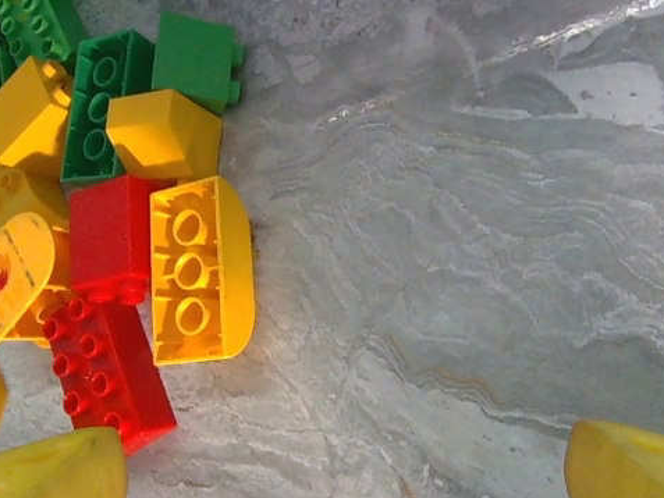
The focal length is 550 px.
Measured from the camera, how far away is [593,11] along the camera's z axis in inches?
6.63

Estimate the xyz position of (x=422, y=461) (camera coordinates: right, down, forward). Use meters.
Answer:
(0.028, 0.067, 0.170)

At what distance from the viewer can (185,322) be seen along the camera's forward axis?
7.62 inches

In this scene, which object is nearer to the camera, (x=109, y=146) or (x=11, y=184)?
(x=109, y=146)

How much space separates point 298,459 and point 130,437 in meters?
0.063

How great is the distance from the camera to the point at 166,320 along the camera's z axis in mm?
198

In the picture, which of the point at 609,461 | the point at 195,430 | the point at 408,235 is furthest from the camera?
the point at 195,430

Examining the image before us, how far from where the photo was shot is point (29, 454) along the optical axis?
81 millimetres

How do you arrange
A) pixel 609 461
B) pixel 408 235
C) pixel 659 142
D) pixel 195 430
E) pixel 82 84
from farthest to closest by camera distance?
pixel 82 84 → pixel 195 430 → pixel 408 235 → pixel 659 142 → pixel 609 461

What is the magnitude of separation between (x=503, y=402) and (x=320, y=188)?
0.317 feet

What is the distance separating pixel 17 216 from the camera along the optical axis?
0.737ft

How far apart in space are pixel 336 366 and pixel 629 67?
13.3 cm

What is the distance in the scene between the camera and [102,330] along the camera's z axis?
21.1 centimetres

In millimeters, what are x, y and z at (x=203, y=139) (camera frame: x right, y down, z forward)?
(-50, -43, 215)

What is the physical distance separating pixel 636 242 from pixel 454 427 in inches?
3.03

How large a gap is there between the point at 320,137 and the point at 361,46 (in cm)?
3.7

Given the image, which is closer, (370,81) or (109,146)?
(370,81)

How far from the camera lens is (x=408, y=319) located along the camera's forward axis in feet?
0.589

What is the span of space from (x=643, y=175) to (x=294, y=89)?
127 millimetres

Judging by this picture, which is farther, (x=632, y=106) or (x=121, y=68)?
(x=121, y=68)

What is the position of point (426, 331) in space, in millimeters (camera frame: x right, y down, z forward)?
(31, 27, 176)

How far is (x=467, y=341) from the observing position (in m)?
0.170

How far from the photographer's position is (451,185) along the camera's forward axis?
0.180 meters
